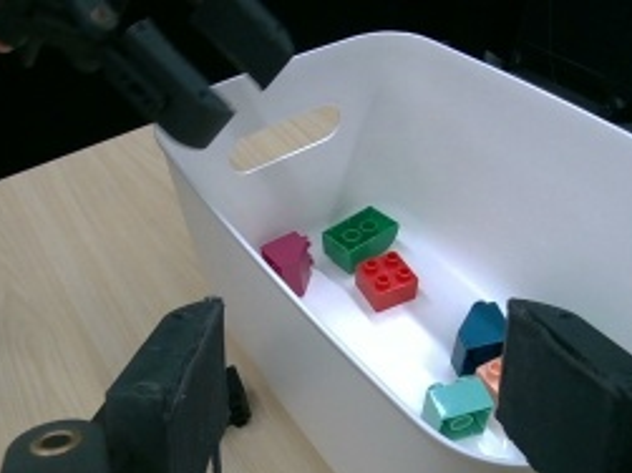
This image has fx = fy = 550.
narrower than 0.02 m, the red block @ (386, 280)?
No
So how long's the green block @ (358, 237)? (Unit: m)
About 0.052 m
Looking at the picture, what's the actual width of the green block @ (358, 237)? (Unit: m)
About 0.037 m
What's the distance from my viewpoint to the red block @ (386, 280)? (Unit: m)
About 0.370 m
